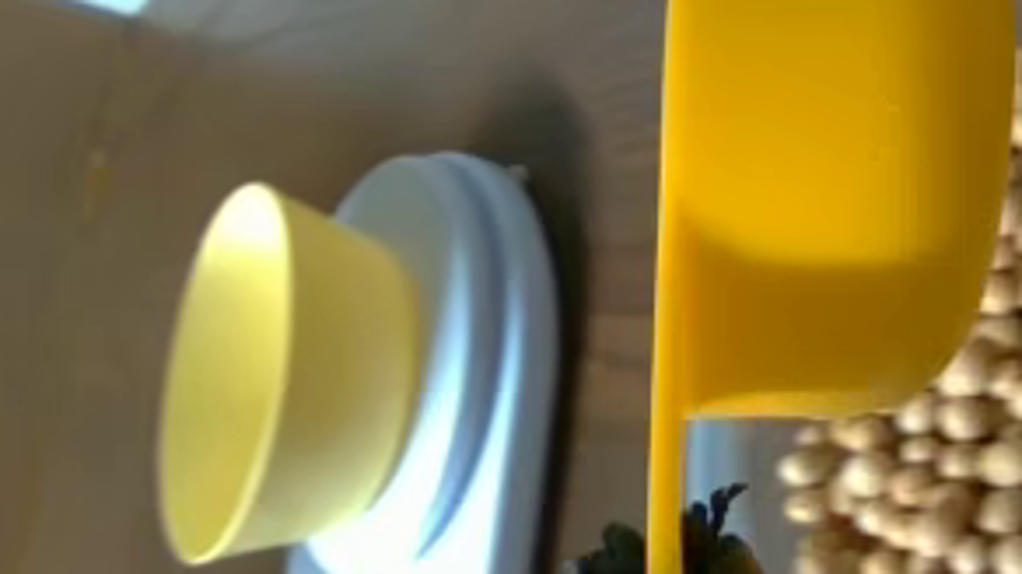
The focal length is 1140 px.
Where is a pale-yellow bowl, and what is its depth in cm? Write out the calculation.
Position in the image: (288, 390)
Edges: (267, 548), (314, 215)
Size in pixels = sqrt((314 - 267)^2 + (548 - 215)^2) = 336 px
True size: about 9.8 cm
Distance from the camera = focal length * true size / size in pixels = 1140 * 9.8 / 336 = 33.2 cm
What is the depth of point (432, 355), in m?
0.341
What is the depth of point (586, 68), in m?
0.379
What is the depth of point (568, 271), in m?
0.361
